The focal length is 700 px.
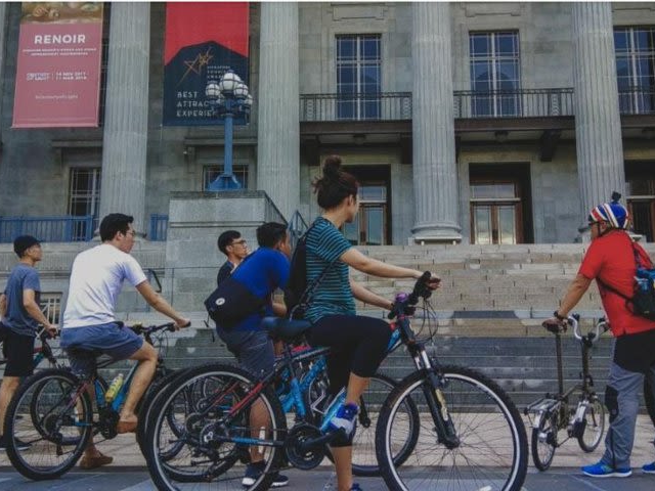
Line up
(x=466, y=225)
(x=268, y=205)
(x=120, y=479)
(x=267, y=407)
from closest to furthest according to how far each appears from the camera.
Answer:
(x=267, y=407)
(x=120, y=479)
(x=268, y=205)
(x=466, y=225)

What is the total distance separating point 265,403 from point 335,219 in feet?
3.66

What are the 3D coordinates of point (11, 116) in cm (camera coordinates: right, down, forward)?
(-1081, -443, 2400)

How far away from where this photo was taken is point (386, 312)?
12558mm

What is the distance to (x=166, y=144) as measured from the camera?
24009 millimetres

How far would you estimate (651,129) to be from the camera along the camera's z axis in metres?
22.2

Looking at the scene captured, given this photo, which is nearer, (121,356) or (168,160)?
(121,356)

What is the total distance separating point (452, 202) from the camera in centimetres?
1889

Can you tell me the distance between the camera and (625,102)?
2324 cm

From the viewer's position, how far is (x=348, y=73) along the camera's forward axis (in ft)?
80.4

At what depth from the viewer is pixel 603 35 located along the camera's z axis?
750 inches

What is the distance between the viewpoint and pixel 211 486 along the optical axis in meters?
4.00

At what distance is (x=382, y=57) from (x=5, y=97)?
1302 cm

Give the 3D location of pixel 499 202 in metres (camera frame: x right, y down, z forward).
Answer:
(5.90, -1.49, 23.90)

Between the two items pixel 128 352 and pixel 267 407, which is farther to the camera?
pixel 128 352

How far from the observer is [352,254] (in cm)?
384

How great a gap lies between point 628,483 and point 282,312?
9.19ft

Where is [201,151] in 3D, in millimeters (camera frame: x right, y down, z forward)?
(-4325, -3205, 23973)

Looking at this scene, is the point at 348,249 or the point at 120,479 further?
the point at 120,479

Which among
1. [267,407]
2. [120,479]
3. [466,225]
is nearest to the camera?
[267,407]

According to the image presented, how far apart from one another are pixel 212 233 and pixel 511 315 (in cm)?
557

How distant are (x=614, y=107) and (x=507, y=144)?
4.94 meters

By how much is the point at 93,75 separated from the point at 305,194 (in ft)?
25.2
